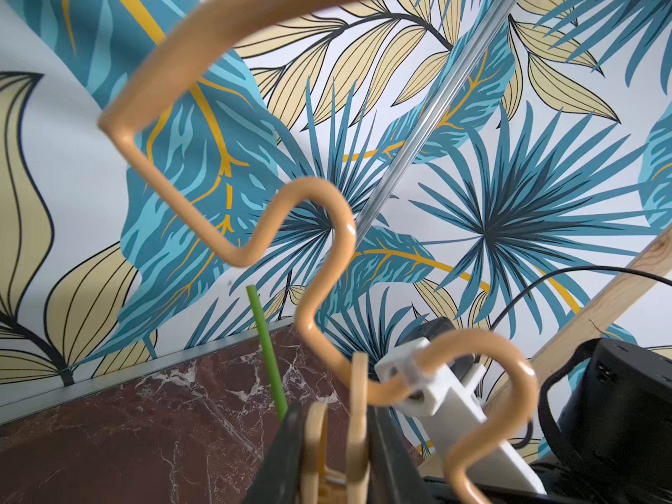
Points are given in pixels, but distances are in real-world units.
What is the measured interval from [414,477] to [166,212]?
374 mm

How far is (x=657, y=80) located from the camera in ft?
1.645

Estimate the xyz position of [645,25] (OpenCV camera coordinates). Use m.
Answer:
(0.560, -0.383, 0.510)

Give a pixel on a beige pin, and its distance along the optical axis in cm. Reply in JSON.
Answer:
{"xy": [358, 393], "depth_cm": 8.8}

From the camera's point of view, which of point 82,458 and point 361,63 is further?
point 361,63

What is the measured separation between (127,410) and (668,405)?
0.520 meters

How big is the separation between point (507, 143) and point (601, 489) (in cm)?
61.8

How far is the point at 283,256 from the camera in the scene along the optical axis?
0.604m

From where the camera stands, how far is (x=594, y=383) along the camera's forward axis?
0.160 metres

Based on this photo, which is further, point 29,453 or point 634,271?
point 29,453

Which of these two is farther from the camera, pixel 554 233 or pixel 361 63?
pixel 554 233

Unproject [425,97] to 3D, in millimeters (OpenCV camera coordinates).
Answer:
(206, -332, 647)

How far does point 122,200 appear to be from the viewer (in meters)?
0.301

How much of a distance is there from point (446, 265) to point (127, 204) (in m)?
0.617

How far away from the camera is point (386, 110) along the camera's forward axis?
0.569 metres

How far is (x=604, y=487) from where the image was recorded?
0.153 metres

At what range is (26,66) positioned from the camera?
20.0cm

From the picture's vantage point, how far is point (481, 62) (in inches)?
25.45

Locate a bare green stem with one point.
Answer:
[266,349]
